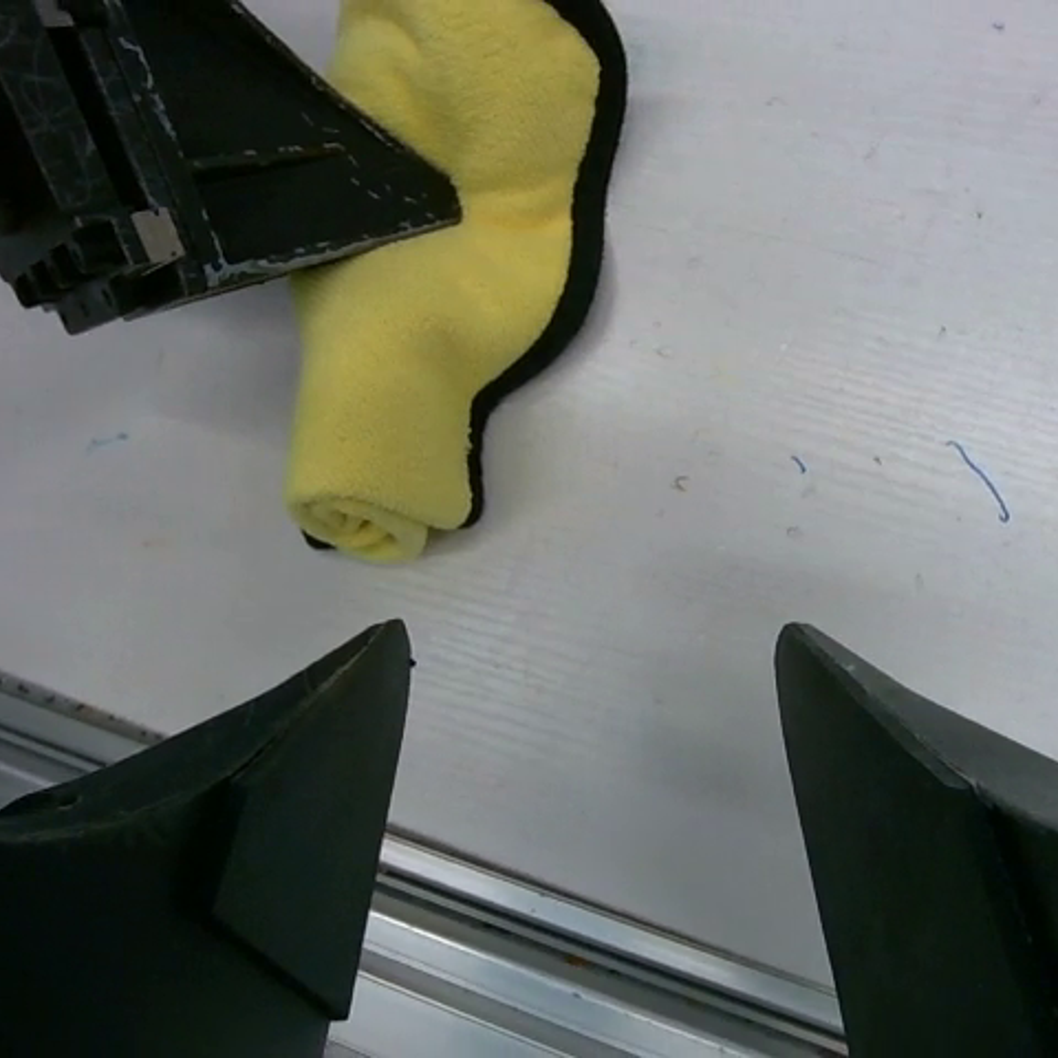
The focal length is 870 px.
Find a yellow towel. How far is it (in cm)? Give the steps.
Location: (439, 289)
Edges: (346, 260), (594, 296)
Size in pixels = √((594 - 346)² + (296 - 260)²) = 251 px
Real size ≈ 6.5 cm
Depth = focal length × real size / size in pixels = 870 × 6.5 / 251 = 22.5 cm
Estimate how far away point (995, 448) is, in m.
0.214
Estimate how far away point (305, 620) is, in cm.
25.7
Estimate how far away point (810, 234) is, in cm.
22.6
